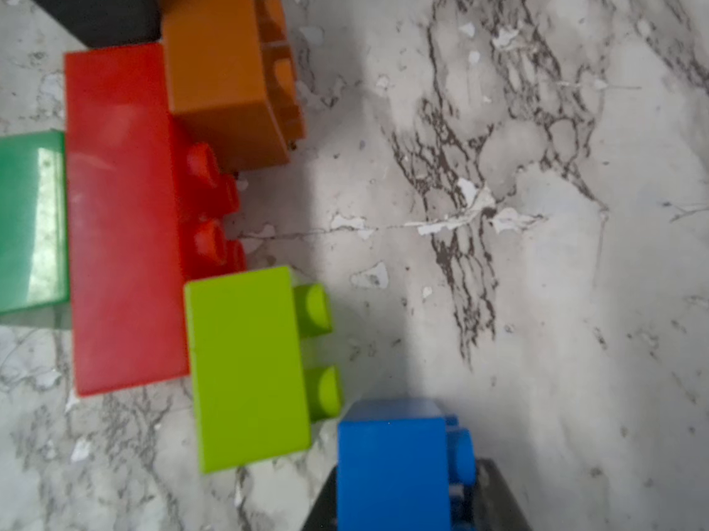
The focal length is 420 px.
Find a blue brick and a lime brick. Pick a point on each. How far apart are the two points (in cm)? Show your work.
Blue brick: at (405, 454), depth: about 8.0 cm
Lime brick: at (258, 399), depth: about 7.4 cm
Difference across the image: about 2.8 cm
Depth difference = 8.0 - 7.4 = 0.6 cm
Distance = sqrt(difference across the image^2 + depth difference^2) = sqrt(2.8^2 + 0.6^2) = 2.9 cm
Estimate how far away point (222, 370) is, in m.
0.07
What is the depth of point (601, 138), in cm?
12.7
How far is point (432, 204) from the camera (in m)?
0.12
